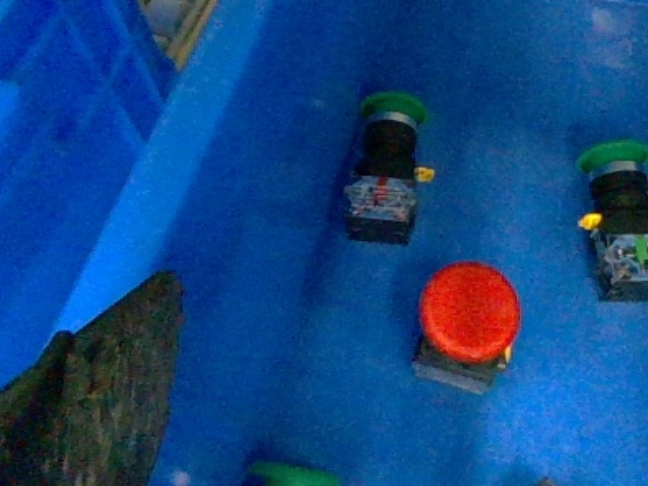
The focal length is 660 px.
Reaching the upright red button @ (x=468, y=311) means the fingers travel 0.024 m to the right, 0.113 m down and 0.113 m forward.
